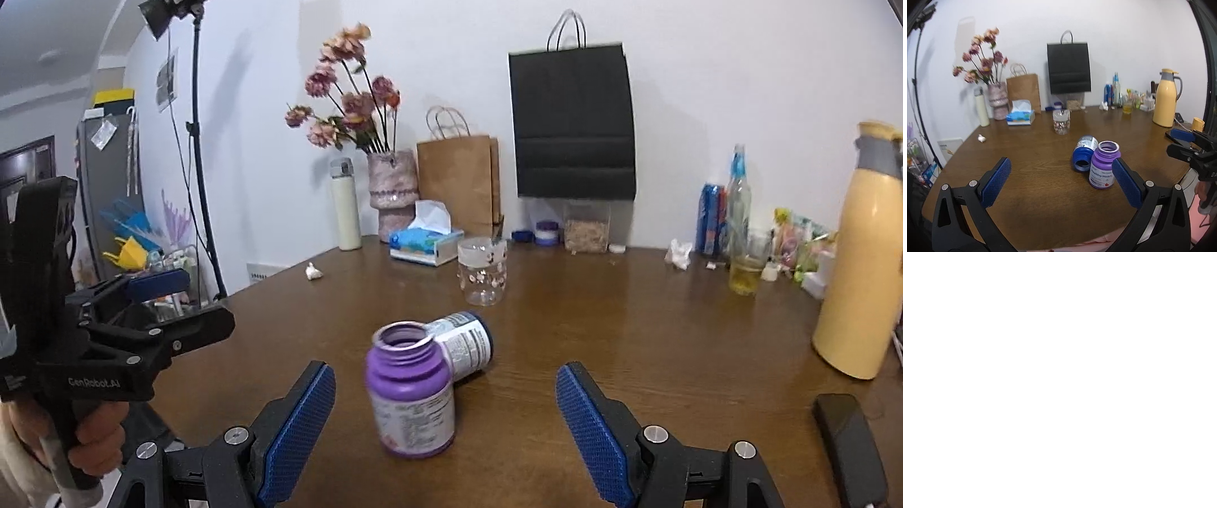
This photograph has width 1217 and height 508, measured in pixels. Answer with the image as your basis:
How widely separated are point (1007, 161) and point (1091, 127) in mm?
464

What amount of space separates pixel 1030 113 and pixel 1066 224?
1.743ft

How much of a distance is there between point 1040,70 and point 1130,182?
80.0 cm

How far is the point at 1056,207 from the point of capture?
0.189 metres

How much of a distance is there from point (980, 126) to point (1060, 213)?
681 millimetres

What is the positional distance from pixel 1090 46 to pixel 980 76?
0.776 meters

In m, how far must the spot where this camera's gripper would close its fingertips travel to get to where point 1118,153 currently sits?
0.134

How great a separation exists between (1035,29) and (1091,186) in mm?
904

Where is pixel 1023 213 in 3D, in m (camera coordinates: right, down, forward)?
(-0.071, 0.173, 0.172)

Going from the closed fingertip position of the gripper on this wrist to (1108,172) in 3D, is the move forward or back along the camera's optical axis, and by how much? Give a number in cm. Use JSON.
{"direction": "forward", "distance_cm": 6.9}

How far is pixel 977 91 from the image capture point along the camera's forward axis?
0.535 metres

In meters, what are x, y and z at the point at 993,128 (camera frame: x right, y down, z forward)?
(-0.364, 0.027, 0.569)

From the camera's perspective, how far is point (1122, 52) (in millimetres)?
772

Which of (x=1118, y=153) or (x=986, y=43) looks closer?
(x=1118, y=153)

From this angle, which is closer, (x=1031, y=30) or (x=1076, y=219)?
(x=1076, y=219)

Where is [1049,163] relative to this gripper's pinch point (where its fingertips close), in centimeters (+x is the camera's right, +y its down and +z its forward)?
(-3.1, 7.6, 19.0)

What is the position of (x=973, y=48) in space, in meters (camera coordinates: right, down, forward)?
(-0.446, -0.384, 0.396)

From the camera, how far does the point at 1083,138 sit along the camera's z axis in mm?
322

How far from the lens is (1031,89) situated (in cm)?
71.9

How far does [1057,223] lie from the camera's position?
6.12 inches

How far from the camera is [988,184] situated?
63mm

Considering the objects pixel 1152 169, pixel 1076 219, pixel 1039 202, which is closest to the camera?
pixel 1076 219

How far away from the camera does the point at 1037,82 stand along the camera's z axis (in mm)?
729

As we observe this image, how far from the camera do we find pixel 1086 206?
18.6 cm

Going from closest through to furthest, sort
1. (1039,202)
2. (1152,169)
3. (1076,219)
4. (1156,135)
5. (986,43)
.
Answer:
(1076,219) < (1039,202) < (1152,169) < (1156,135) < (986,43)

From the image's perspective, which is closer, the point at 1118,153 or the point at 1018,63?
the point at 1118,153

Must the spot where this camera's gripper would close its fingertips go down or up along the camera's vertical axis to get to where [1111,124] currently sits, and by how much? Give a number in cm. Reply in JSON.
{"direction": "up", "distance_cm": 3.1}
